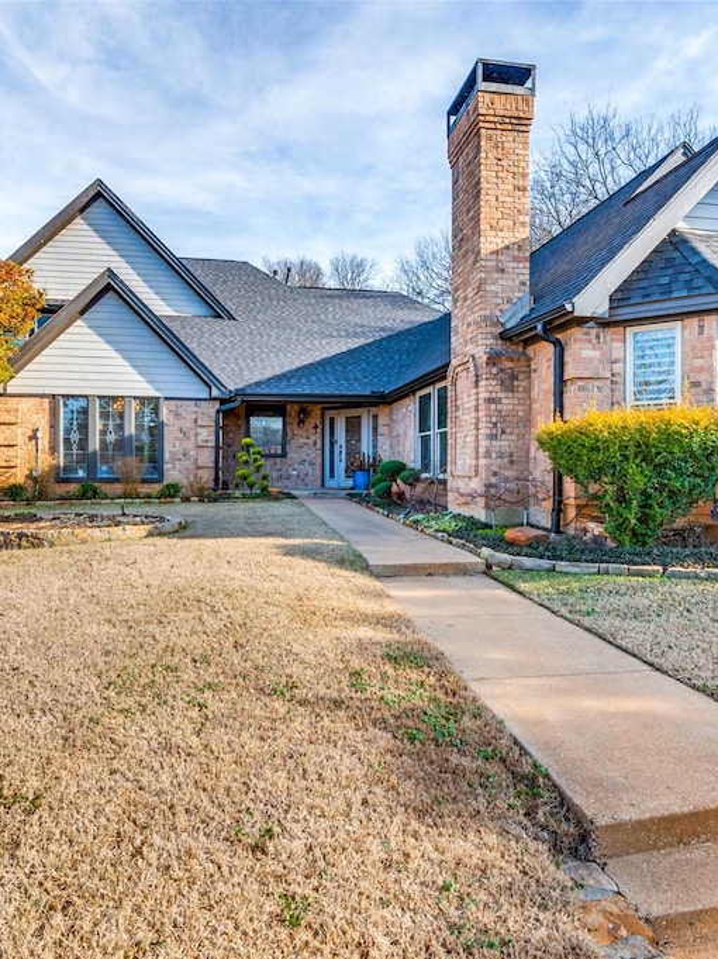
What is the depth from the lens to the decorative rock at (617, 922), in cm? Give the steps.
Opposite edges: (586, 930), (650, 930)
Physical span across the line of sight ≈ 20.1 cm
Apparent span = 650 − 586 = 64 px
Focal length ≈ 640 px
Distance = focal length × physical span / apparent span = 640 × 20.1 / 64 = 201.0 cm
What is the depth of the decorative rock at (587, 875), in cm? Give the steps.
Opposite edges: (562, 867), (618, 890)
Physical span across the line of sight ≈ 21.1 cm
Apparent span = √((618 − 562)² + (890 − 867)²) = 61 px
Distance = focal length × physical span / apparent span = 640 × 21.1 / 61 = 221.4 cm
